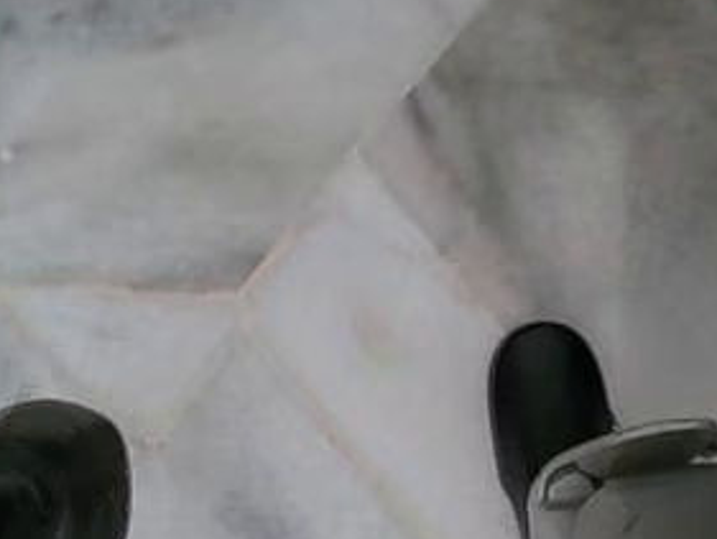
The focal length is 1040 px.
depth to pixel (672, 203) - 59.6 centimeters.
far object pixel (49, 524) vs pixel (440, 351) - Pixel (440, 351).
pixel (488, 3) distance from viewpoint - 60.8 centimeters.
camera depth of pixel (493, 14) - 60.8 centimeters.
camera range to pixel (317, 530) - 60.7 centimeters.
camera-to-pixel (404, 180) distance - 61.0 centimeters.
